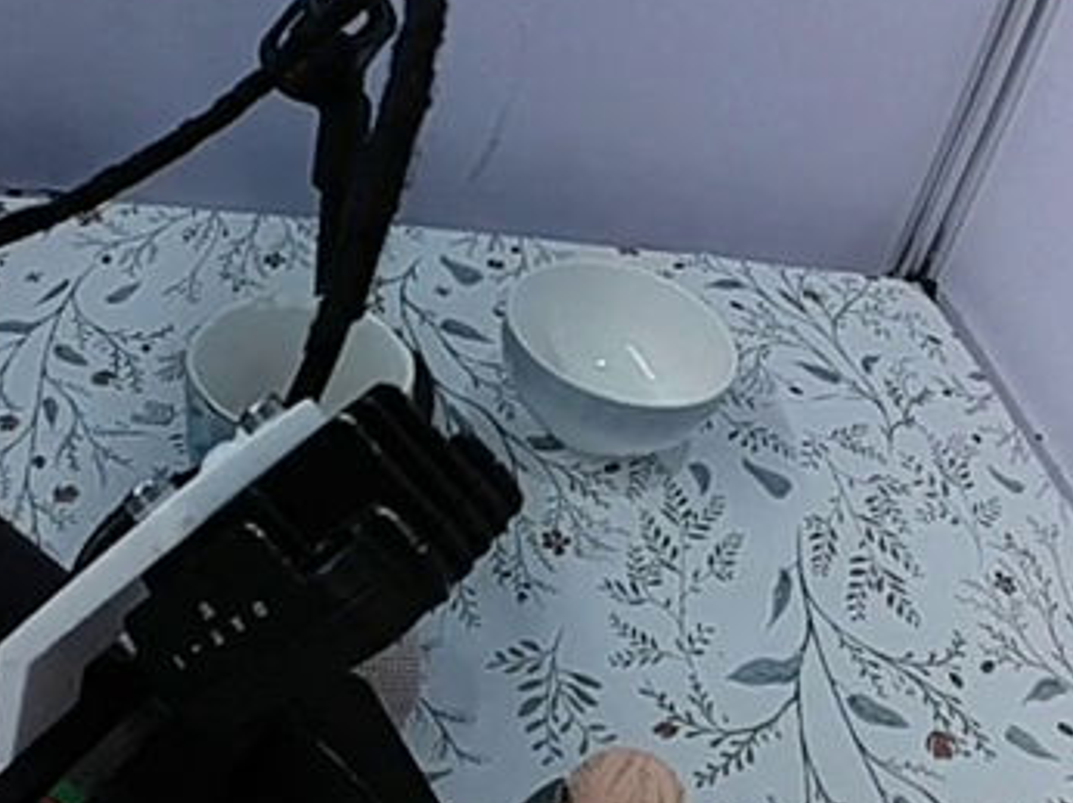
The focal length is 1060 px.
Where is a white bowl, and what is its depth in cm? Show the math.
Pixel: (624, 361)
Edges: (507, 358), (736, 358)
Span in the image = 736 − 507 = 229 px
Physical span ≈ 11.1 cm
Depth = focal length × physical span ÷ span in the image = 1060 × 11.1 ÷ 229 = 51.4 cm
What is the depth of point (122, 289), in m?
0.55
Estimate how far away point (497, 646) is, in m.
0.42
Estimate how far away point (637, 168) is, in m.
0.75
